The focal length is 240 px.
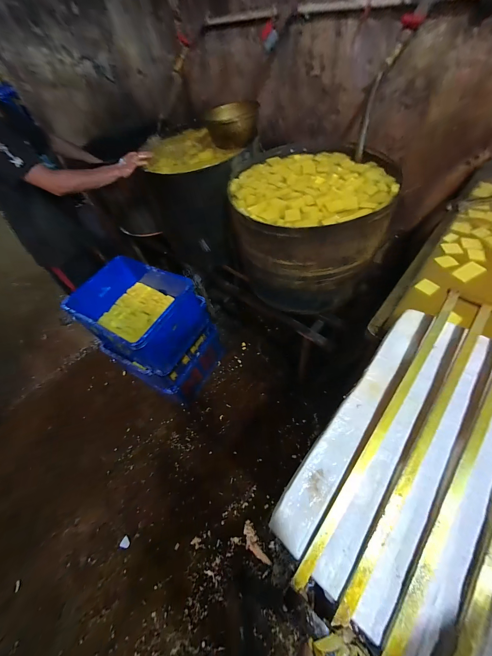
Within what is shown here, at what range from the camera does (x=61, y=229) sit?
114.6 cm

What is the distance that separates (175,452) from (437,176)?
1.92 metres

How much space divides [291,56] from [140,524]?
2397 mm

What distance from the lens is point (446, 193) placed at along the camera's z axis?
45.95 inches

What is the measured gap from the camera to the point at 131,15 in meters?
1.33

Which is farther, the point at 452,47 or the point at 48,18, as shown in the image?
the point at 48,18

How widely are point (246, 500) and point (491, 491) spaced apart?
1088 mm

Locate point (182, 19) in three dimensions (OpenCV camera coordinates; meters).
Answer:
(-0.379, -1.842, 1.455)

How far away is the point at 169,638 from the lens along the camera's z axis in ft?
3.13

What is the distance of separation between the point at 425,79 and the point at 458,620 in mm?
1581

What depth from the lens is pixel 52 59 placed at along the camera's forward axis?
1219 millimetres

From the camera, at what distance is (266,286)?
1051 millimetres

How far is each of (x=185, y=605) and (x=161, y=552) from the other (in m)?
0.21

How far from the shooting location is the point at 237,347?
1.68 m

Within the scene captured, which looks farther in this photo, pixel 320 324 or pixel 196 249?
pixel 196 249

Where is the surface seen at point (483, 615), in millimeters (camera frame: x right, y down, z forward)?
(279, 339, 287)

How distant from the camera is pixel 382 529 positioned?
1.100ft

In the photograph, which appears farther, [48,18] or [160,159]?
[48,18]

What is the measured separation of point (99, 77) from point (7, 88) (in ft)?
1.56

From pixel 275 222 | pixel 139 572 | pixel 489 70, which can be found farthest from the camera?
pixel 139 572

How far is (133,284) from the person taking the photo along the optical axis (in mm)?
1259

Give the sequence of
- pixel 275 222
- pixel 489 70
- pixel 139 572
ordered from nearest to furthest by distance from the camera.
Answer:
pixel 275 222 → pixel 489 70 → pixel 139 572

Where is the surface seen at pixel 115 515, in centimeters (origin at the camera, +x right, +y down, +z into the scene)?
(-64.7, 92.9, 121.1)
